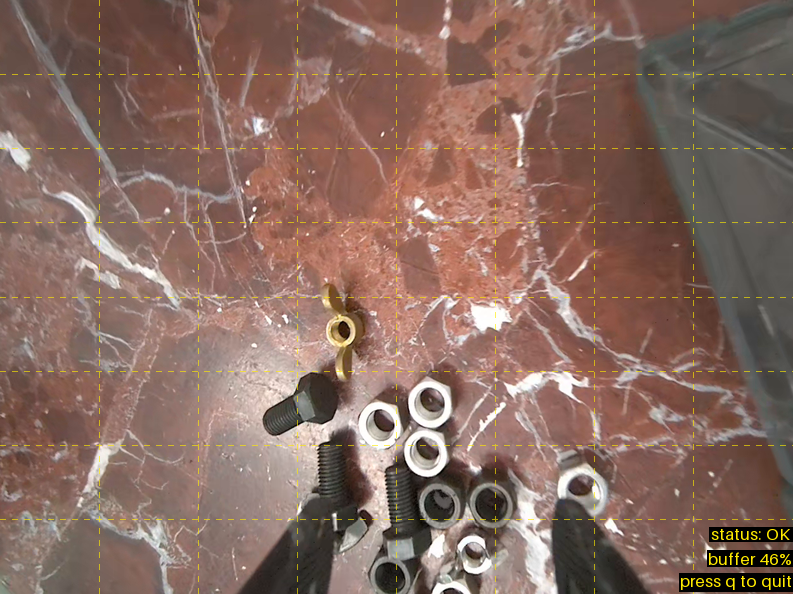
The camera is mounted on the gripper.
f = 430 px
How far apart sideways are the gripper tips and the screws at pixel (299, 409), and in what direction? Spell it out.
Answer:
Left by seven centimetres.
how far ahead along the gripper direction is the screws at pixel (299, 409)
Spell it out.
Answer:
Eleven centimetres.
